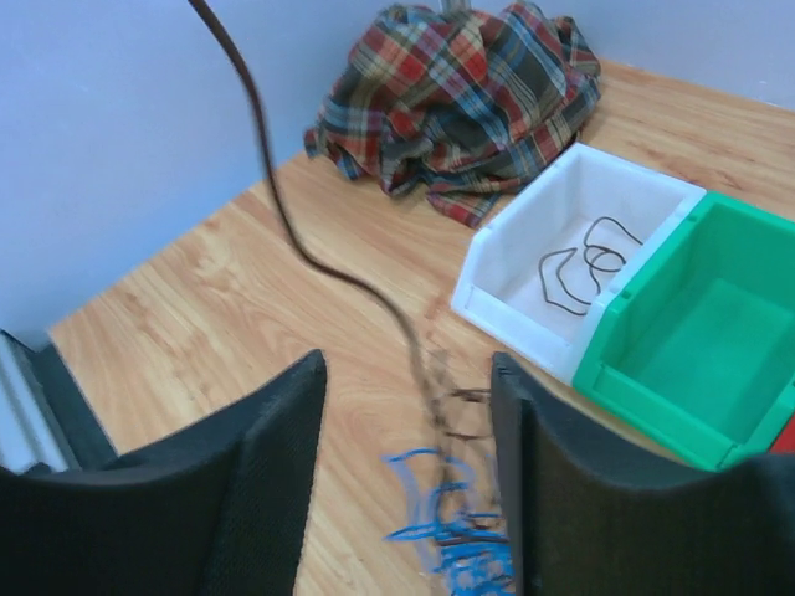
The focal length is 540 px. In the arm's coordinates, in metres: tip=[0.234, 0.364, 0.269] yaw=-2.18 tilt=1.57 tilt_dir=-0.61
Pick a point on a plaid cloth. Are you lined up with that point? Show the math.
Plaid cloth: pixel (460, 104)
Going straight down, the gripper lands at: (493, 581)
Gap right in the image ≈ 0.005 m (as if seen from straight overhead; perspective puts the point's pixel left of the landing spot)
Gap up in the image ≈ 0.416 m
Image right, in the arm's axes = (cos(yaw), sin(yaw)) = (cos(-2.18), sin(-2.18)) = (-0.572, -0.820)
Image up, in the arm's axes = (-sin(yaw), cos(yaw)) = (0.820, -0.572)
Move = gap right · image right + gap up · image up = 0.005 · (-0.572, -0.820) + 0.416 · (0.820, -0.572) = (0.338, -0.242) m
Goal = tip + move = (0.234, 0.364) + (0.338, -0.242) = (0.572, 0.122) m
Length of the move = √(0.338² + (-0.242)²) = 0.416 m
Lined up (within 0.02 m)? 0.416 ≥ 0.02, so no
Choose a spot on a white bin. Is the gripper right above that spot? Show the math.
White bin: pixel (595, 186)
Going straight down, the gripper lands at: (493, 581)
Gap right in the image ≈ 0.119 m
Gap up in the image ≈ 0.304 m
Image right, in the arm's axes = (cos(yaw), sin(yaw)) = (cos(-2.18), sin(-2.18)) = (-0.572, -0.820)
Image up, in the arm's axes = (-sin(yaw), cos(yaw)) = (0.820, -0.572)
Move = gap right · image right + gap up · image up = 0.119 · (-0.572, -0.820) + 0.304 · (0.820, -0.572) = (0.181, -0.271) m
Goal = tip + move = (0.234, 0.364) + (0.181, -0.271) = (0.415, 0.093) m
Length of the move = √(0.181² + (-0.271)²) = 0.326 m
Lined up (within 0.02 m)? 0.326 ≥ 0.02, so no
